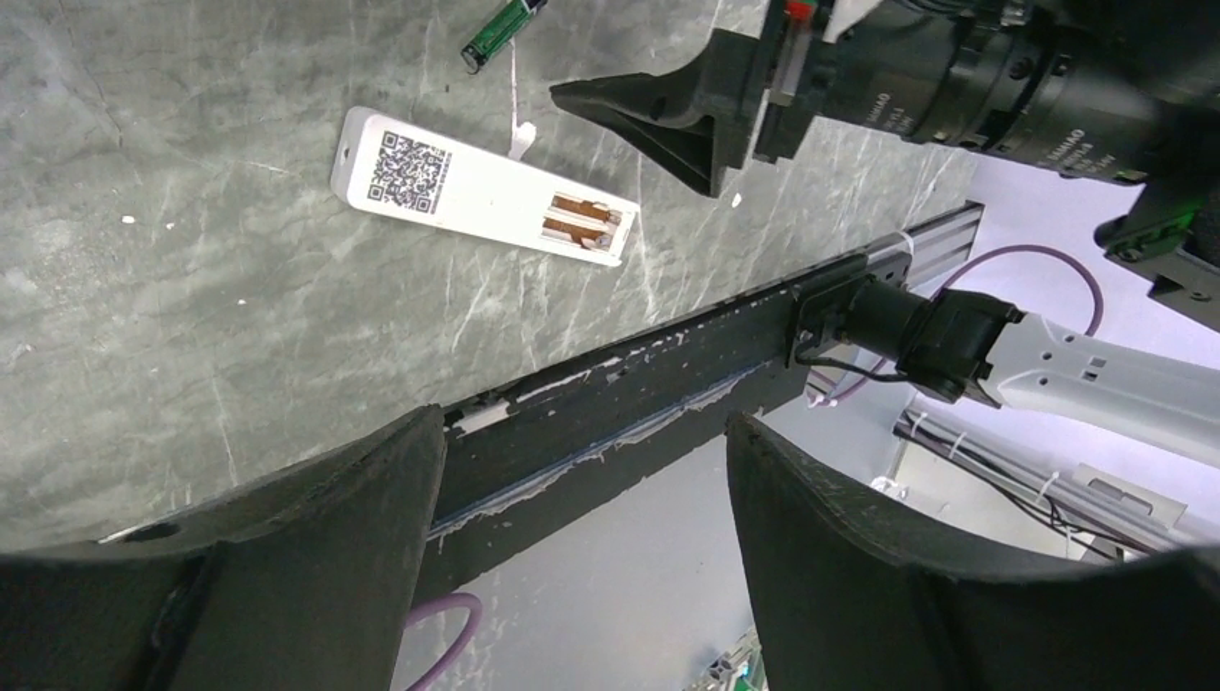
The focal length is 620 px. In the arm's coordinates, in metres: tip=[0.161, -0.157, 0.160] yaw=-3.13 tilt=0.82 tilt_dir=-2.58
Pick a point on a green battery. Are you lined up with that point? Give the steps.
Green battery: at (489, 43)
Going straight down, the gripper lands at: (337, 255)
Error right in the image ≈ 0.071 m
Error up in the image ≈ 0.075 m
Image right, in the arm's axes = (cos(yaw), sin(yaw)) = (cos(-3.13), sin(-3.13)) = (-1.000, -0.012)
Image up, in the arm's axes = (-sin(yaw), cos(yaw)) = (0.012, -1.000)
Move = error right * image right + error up * image up = 0.071 * (-1.000, -0.012) + 0.075 * (0.012, -1.000) = (-0.070, -0.076) m
New position = tip + move = (0.161, -0.157) + (-0.070, -0.076) = (0.091, -0.233) m
Length of the move = sqrt((-0.070)^2 + (-0.076)^2) = 0.103 m
Lined up (within 0.02 m)? 0.103 >= 0.02, so no
